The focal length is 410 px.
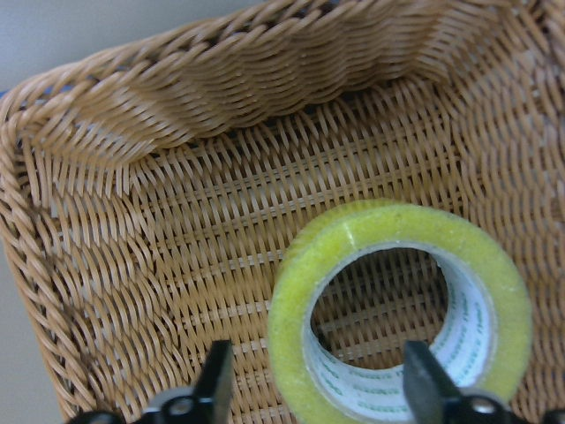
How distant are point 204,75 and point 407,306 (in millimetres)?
179

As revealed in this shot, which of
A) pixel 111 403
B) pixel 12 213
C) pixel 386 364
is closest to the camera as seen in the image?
pixel 12 213

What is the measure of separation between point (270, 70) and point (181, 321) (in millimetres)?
159

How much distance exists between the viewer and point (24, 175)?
204 millimetres

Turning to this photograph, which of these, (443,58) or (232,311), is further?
(232,311)

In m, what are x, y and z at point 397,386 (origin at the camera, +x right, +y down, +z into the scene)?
(0.065, 0.102, 0.237)

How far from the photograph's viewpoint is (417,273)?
25.2 centimetres

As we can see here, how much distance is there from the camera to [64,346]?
212 millimetres

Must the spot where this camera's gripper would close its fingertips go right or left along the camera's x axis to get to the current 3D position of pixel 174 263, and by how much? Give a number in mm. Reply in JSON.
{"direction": "left", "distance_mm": 81}

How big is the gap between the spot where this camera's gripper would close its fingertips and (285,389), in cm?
5.0

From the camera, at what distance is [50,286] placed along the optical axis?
209 millimetres

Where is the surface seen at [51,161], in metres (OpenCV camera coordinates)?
(-0.123, -0.026, 0.213)

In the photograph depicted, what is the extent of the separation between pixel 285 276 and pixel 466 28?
0.158 m

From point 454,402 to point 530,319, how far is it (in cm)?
11.7

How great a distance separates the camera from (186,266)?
0.252 meters

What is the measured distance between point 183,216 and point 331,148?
0.324 feet

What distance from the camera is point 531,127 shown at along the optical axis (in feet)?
0.707

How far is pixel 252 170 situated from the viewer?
0.246 meters

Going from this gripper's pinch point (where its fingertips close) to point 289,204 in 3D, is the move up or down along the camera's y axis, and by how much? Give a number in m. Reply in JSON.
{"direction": "up", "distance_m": 0.063}

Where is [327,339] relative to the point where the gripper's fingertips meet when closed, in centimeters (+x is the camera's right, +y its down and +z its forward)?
(1.4, 2.2, 9.6)

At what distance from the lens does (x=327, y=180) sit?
24.5 cm

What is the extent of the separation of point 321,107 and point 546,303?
0.167 metres

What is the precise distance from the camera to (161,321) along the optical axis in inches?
9.87

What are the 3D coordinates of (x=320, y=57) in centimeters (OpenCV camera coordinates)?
(1.7, -7.8, 20.7)

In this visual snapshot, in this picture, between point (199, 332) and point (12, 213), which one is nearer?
point (12, 213)

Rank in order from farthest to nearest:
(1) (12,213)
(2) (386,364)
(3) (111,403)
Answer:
1. (2) (386,364)
2. (3) (111,403)
3. (1) (12,213)

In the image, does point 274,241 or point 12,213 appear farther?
point 274,241
